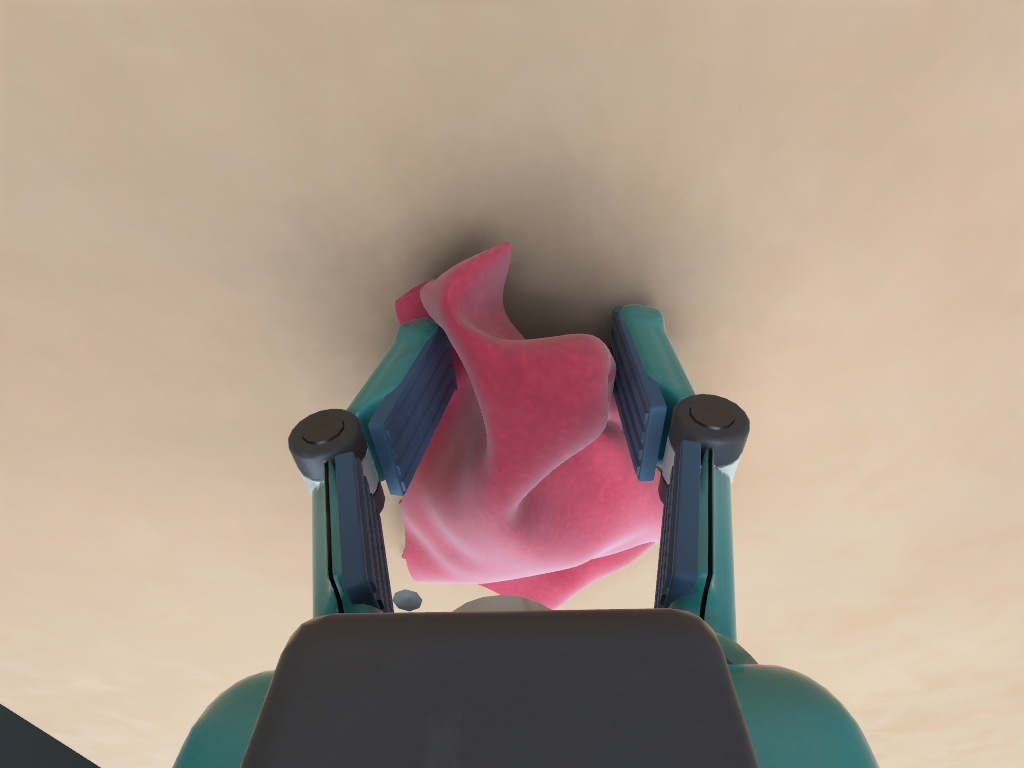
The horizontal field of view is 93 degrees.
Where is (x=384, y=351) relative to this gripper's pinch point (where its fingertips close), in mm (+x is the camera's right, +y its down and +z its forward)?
(-41, -6, 12)

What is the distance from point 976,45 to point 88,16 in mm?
182

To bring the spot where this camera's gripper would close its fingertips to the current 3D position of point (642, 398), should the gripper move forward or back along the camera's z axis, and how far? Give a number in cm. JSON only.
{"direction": "back", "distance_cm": 2.7}

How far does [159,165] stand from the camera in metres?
0.116

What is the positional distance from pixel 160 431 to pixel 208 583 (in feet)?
0.322

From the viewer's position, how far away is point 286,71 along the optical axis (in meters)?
0.105

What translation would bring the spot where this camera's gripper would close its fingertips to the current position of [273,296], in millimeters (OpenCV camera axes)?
(-69, -21, 1)

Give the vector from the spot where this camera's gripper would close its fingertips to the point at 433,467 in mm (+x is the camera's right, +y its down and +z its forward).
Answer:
(-28, 30, 20)

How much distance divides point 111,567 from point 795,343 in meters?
0.290

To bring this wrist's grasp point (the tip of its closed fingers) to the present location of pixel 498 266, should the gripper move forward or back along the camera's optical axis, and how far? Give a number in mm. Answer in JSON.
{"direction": "back", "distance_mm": 23}

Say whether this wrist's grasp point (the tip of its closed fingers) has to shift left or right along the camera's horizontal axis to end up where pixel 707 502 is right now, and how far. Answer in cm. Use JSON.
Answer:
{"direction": "right", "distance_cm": 3.1}

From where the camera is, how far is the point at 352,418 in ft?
0.343

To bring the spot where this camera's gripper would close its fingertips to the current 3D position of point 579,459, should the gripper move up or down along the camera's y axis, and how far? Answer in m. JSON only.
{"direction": "down", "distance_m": 0.026}

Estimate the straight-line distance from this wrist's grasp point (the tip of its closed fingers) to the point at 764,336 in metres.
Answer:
0.073

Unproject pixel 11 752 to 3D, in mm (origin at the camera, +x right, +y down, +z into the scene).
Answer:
(-1338, 985, 1309)

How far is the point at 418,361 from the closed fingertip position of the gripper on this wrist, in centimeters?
3.0

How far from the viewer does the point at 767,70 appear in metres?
0.104

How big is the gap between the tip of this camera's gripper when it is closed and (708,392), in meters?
0.064

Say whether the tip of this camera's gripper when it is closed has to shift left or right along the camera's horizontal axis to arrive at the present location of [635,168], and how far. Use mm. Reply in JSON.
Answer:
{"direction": "right", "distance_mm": 27}

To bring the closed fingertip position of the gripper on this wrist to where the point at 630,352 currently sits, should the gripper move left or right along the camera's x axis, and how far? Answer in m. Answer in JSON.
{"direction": "right", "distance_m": 0.026}
